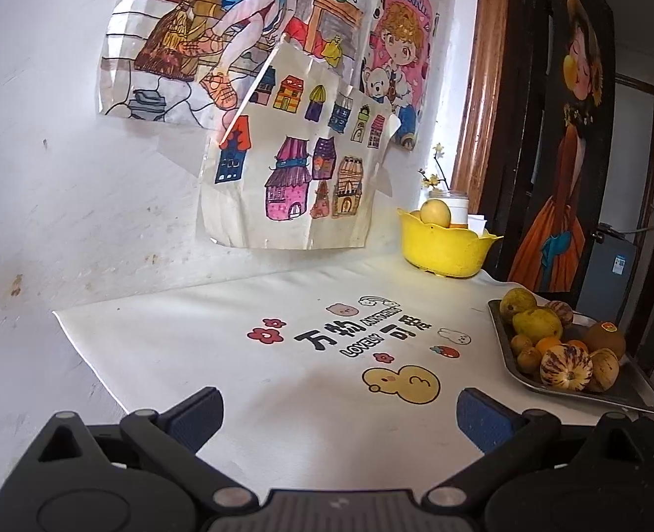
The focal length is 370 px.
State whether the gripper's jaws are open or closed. Open.
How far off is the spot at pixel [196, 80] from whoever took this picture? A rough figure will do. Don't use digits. Three hundred twenty-five millimetres
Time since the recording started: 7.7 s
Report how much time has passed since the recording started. 7.7 seconds have passed since the recording started.
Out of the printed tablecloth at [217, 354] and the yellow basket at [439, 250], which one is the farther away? The yellow basket
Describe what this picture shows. A black gripper faces a table with a white printed cloth, a yellow bowl and a metal tray of fruit, beside a wall hung with colourful drawings.
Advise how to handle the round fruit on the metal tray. Grip it gently to avoid bruising.
